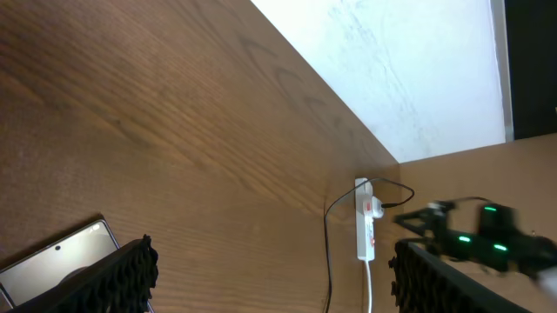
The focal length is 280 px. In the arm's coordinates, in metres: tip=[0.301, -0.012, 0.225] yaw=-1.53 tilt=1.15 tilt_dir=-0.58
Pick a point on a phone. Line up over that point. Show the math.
Phone: pixel (57, 262)
Going straight down, the gripper lands at: (51, 260)
Gap right in the image ≈ 0.004 m
Gap up in the image ≈ -0.001 m
Image right, in the arm's axes = (cos(yaw), sin(yaw)) = (cos(-1.53), sin(-1.53)) = (0.041, -0.999)
Image up, in the arm's axes = (-sin(yaw), cos(yaw)) = (0.999, 0.041)
Move = gap right × image right + gap up × image up = 0.004 × (0.041, -0.999) + (-0.001) × (0.999, 0.041) = (-0.001, -0.004) m
Goal = tip + move = (0.301, -0.012) + (-0.001, -0.004) = (0.300, -0.016) m
Length of the move = √((-0.001)² + (-0.004)²) = 0.004 m
Lined up before moving (within 0.02 m)? 0.004 < 0.02, so yes
